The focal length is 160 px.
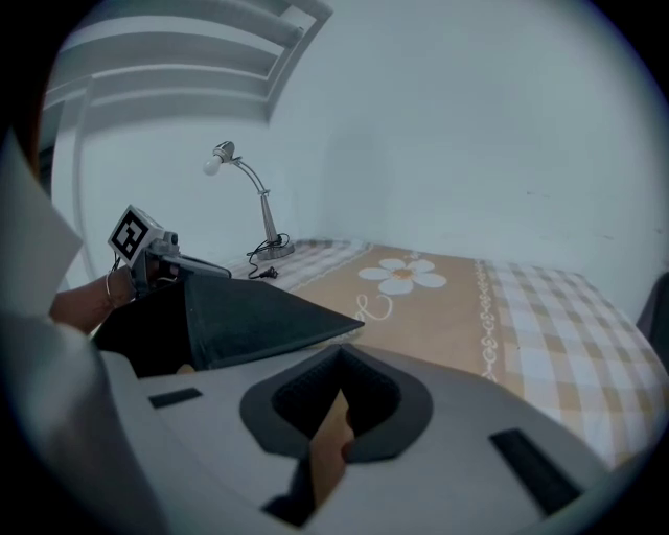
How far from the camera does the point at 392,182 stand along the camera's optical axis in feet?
1.38

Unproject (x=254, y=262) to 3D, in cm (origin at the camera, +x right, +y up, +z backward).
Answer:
(-30.8, 1.0, -53.1)

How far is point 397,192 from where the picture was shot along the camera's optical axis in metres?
0.42

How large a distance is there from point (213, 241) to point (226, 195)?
224 millimetres

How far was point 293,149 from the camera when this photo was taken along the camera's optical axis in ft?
2.01

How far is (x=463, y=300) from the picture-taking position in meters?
0.20

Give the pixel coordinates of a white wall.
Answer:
[471, 124]

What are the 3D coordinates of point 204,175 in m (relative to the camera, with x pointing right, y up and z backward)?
(-0.603, 0.406, -0.515)

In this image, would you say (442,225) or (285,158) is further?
(285,158)

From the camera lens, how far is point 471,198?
0.31 metres

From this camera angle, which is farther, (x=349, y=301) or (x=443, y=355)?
(x=349, y=301)

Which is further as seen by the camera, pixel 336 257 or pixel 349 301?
pixel 336 257

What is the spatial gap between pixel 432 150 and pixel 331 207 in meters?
0.39

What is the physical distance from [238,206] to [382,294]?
774mm

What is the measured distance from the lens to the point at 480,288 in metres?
0.22

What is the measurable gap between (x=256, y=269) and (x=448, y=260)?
1.782 feet

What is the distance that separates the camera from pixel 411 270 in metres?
0.33

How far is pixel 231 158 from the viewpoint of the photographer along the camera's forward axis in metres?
0.35
